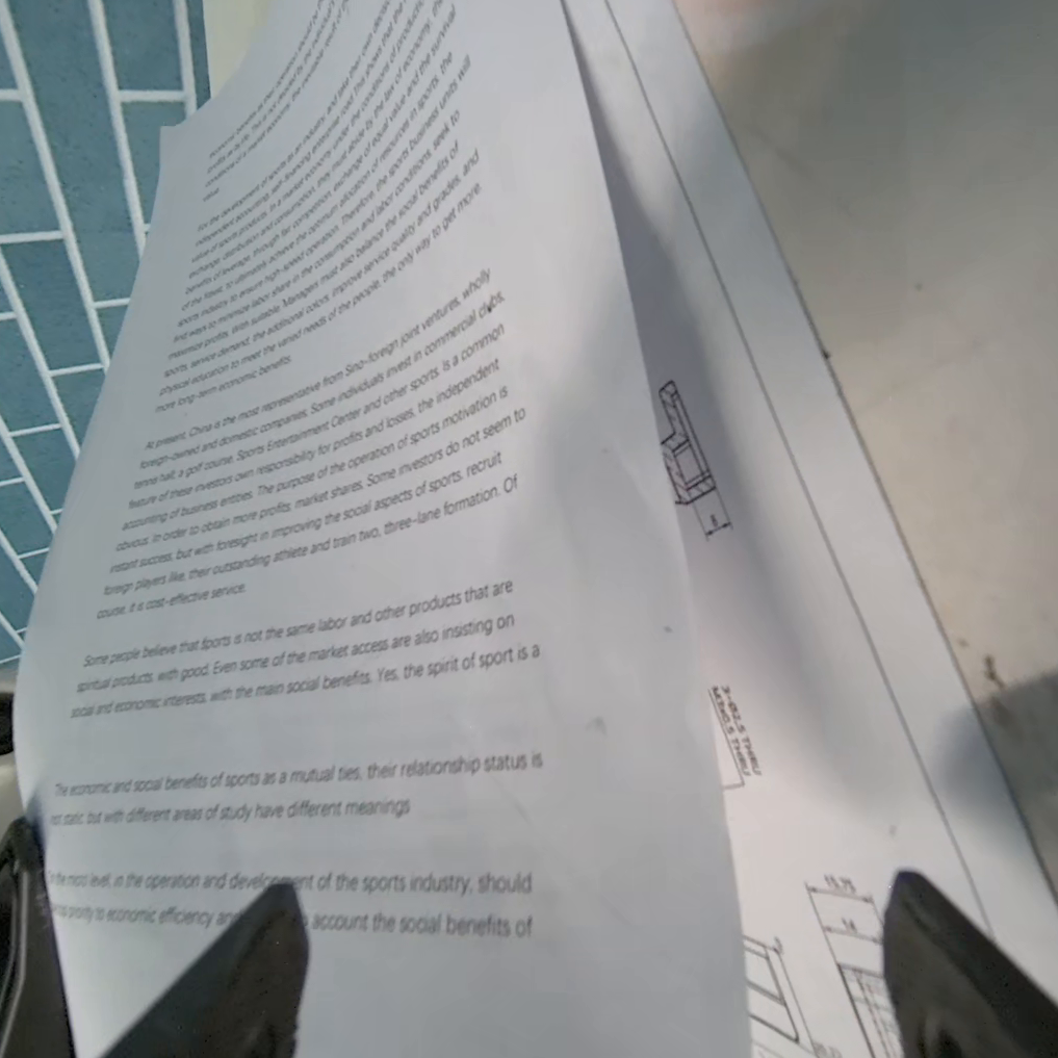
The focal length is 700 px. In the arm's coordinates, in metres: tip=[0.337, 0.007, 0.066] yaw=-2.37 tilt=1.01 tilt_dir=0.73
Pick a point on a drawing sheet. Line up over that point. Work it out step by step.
Drawing sheet: pixel (861, 780)
Where the gripper would land: (829, 757)
Error right in the picture ≈ 0.006 m
Error up in the picture ≈ 0.001 m
Picture right, in the arm's axes = (cos(yaw), sin(yaw)) = (cos(-2.37), sin(-2.37)) = (-0.717, -0.697)
Picture up, in the arm's axes = (-sin(yaw), cos(yaw)) = (0.697, -0.717)
Move = error right × picture right + error up × picture up = 0.006 × (-0.717, -0.697) + 0.001 × (0.697, -0.717) = (-0.004, -0.005) m
Target = tip + move = (0.337, 0.007) + (-0.004, -0.005) = (0.333, 0.002) m
Length of the move = √((-0.004)² + (-0.005)²) = 0.006 m
Lined up before the move (within 0.02 m)? 0.006 < 0.02, so yes
